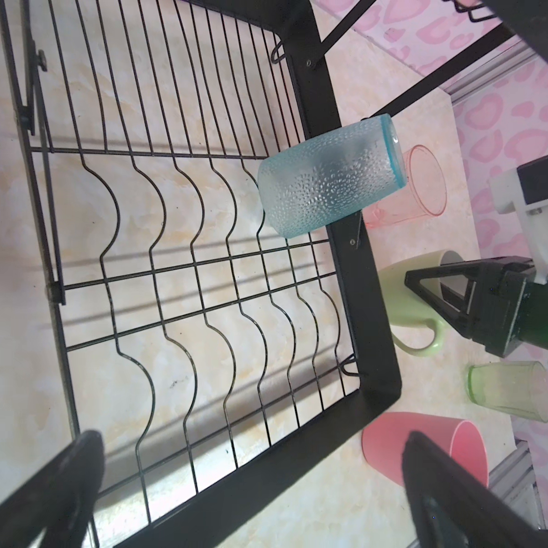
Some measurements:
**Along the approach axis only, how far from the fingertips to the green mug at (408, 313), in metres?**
~0.230 m

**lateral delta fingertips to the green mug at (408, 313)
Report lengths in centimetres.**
right: 18.6 cm

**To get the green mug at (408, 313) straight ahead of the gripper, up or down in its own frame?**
down

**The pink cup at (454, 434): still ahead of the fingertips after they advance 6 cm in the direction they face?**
yes

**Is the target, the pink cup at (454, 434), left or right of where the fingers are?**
right

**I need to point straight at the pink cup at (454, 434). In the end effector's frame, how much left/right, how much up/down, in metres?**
right: 0.196 m, down: 0.168 m

